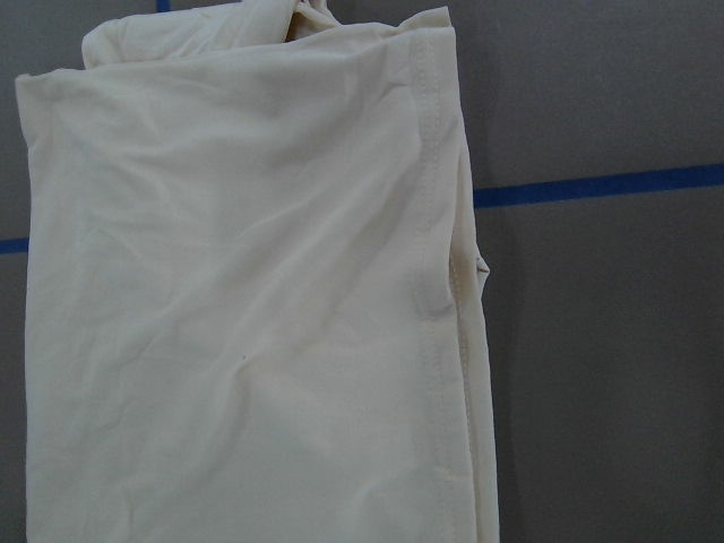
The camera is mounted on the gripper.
Query: Where along the depth axis is point (x=147, y=76), counting from the camera?
1. 0.536 metres 2. 0.182 metres 3. 0.921 metres 4. 0.313 metres
Result: 4. 0.313 metres
Query: How far away from the viewer does point (x=268, y=199) sit?
1. 0.301 metres 2. 0.146 metres
Result: 1. 0.301 metres
Query: what depth is point (x=255, y=307) at
1. 0.059 metres 2. 0.174 metres 3. 0.299 metres 4. 0.102 metres
Result: 3. 0.299 metres
Query: Length of the straight line joining point (x=255, y=307) and point (x=147, y=76)?
1. 0.314 metres 2. 0.153 metres 3. 0.219 metres
Result: 2. 0.153 metres
Query: Tell me the distance from the viewpoint to point (x=405, y=393).
1. 0.559 metres 2. 0.275 metres
Result: 2. 0.275 metres
Query: Please report the distance between the lens and point (x=404, y=410).
1. 1.105 metres 2. 0.436 metres 3. 0.694 metres 4. 0.274 metres
Result: 4. 0.274 metres
Query: Please give distance of point (x=629, y=303) from point (x=404, y=410).
1. 0.123 metres 2. 0.036 metres 3. 0.054 metres 4. 0.082 metres
Result: 1. 0.123 metres
